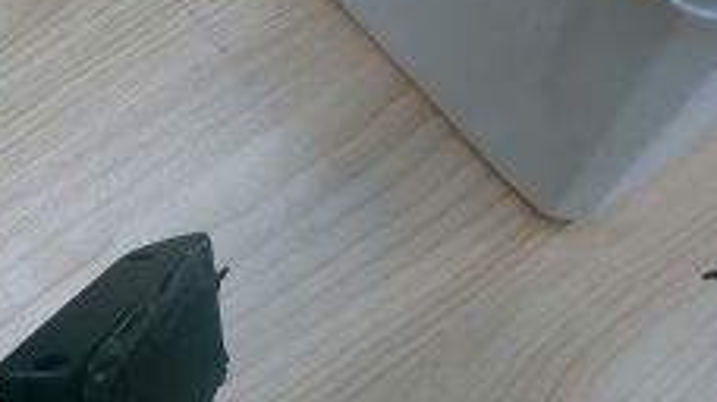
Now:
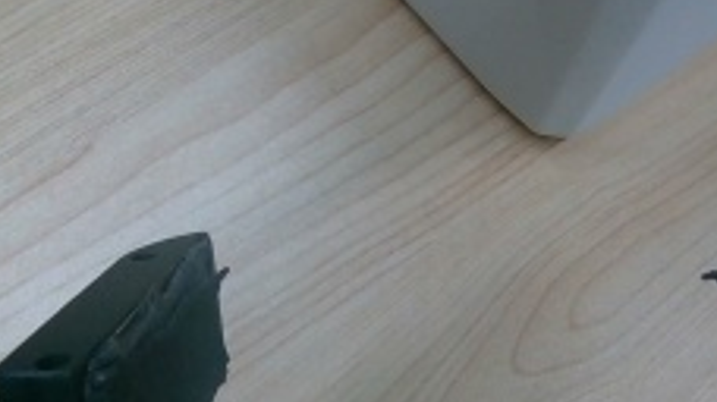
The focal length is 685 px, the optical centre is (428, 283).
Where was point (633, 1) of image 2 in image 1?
[643, 118]
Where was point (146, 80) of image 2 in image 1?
[164, 170]
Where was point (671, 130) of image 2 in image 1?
[683, 204]
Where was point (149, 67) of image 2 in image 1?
[166, 157]
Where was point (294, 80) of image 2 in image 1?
[308, 165]
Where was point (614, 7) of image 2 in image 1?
[625, 123]
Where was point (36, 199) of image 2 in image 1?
[60, 295]
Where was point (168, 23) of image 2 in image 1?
[184, 112]
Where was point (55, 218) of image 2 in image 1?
hidden
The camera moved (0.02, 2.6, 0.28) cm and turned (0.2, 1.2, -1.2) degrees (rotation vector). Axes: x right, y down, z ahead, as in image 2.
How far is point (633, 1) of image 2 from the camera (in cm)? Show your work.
In image 1: (643, 118)
Lens distortion: small
Corrected for the turn = (643, 118) rotated by (-0.2, -1.2, 1.2) degrees = (631, 126)
Shift in y = 126 - 1 = 125 px
Pixels from centre = 126 - 283 = -157 px
Depth = (focal length * move down - pixels from centre * move ahead) / shift = (685 * 2.6 - (-157) * 0.28) / 125 = (1781 - (-43.96)) / 125 = 1824.96 / 125 = 14.6 cm
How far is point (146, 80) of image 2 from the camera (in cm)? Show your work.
In image 1: (164, 170)
Lens distortion: small
Corrected for the turn = (164, 170) rotated by (-0.2, -1.2, 1.2) degrees = (150, 166)
Shift in y = 166 - 80 = 86 px
Pixels from centre = 166 - 283 = -117 px
Depth = (focal length * move down - pixels from centre * move ahead) / shift = (685 * 2.6 - (-117) * 0.28) / 86 = (1781 - (-32.76)) / 86 = 1813.76 / 86 = 21.1 cm
